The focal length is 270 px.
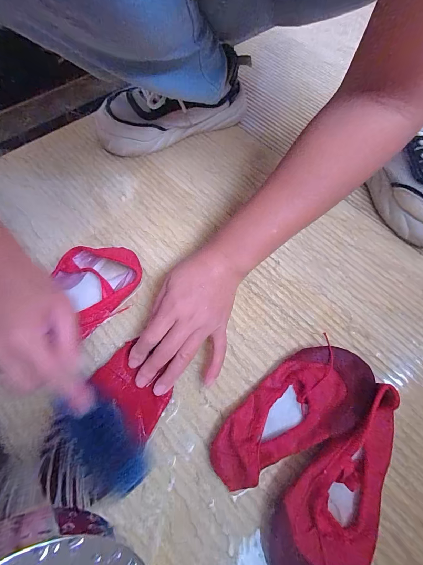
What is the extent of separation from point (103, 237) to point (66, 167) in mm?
145

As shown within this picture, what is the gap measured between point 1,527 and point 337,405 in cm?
29.8

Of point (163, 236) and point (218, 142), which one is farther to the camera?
point (218, 142)

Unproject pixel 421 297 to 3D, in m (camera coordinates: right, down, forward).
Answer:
(0.262, 0.019, 0.338)

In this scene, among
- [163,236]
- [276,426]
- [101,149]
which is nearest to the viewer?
[276,426]

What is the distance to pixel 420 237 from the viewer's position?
35.1cm

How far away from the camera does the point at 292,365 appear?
28.4 cm

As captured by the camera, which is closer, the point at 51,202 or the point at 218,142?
the point at 51,202

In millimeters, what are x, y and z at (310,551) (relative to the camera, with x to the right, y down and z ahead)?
(78, 212, 214)

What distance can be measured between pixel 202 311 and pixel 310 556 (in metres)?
0.212

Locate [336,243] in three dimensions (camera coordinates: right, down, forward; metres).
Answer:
(0.169, -0.053, 0.367)

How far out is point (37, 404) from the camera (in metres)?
0.271

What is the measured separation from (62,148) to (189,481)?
480mm

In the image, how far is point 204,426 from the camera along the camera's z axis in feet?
0.867

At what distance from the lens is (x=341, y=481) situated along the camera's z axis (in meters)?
0.226

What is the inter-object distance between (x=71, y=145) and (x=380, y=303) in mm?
502

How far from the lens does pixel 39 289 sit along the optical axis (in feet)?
0.717

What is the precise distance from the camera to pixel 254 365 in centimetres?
29.2

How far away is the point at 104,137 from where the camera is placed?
396mm

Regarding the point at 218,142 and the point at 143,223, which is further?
the point at 218,142

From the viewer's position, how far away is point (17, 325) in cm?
20.4

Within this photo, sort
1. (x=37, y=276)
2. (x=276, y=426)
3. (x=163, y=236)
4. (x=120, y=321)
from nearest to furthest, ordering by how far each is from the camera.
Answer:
(x=37, y=276)
(x=276, y=426)
(x=120, y=321)
(x=163, y=236)

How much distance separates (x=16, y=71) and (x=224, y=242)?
487mm
